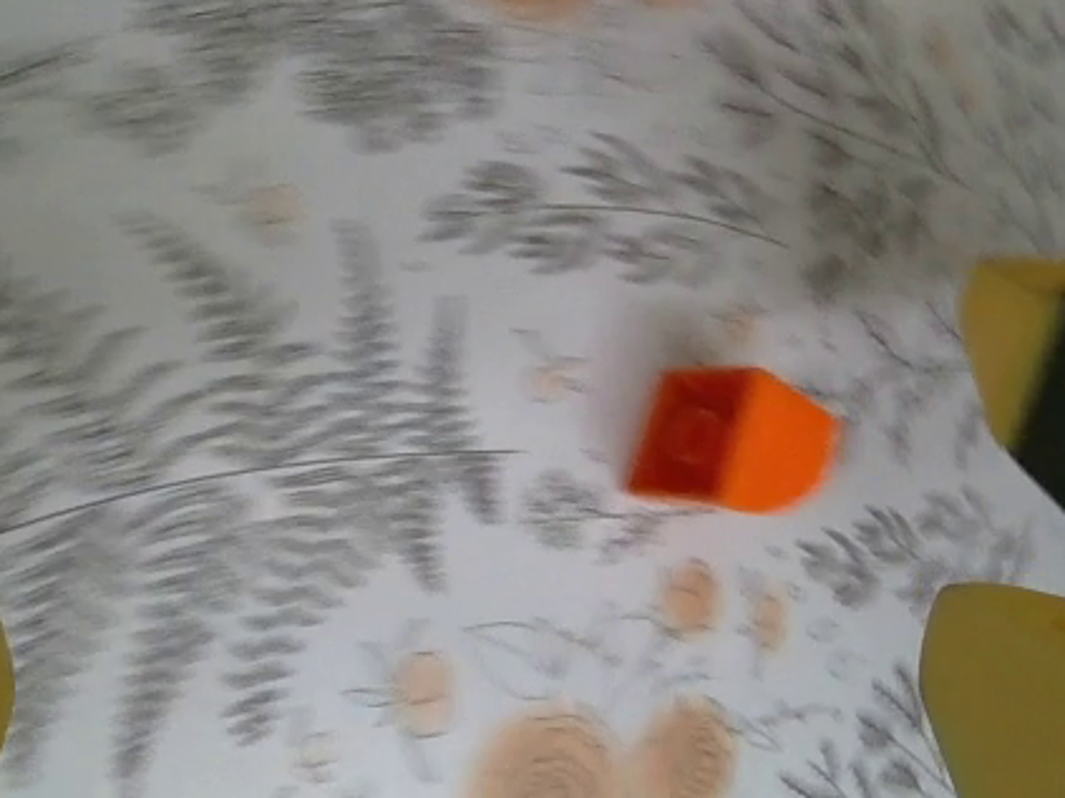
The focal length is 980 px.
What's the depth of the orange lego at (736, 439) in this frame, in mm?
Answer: I'd estimate 206 millimetres.
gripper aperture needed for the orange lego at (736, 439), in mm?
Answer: Looks like 40 millimetres.
